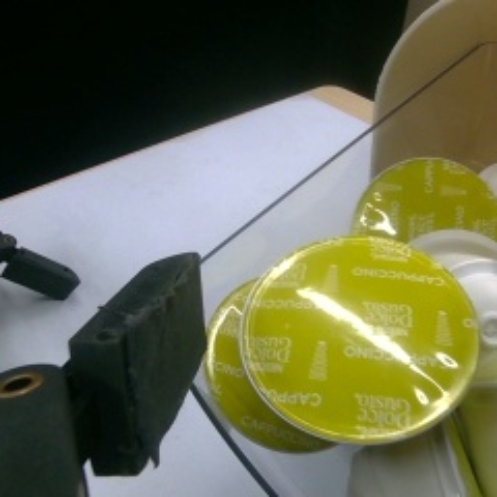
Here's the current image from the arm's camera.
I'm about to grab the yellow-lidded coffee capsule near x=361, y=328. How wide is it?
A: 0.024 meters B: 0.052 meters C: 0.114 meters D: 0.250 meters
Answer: B
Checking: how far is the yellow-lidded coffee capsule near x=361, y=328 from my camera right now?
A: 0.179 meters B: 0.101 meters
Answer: B
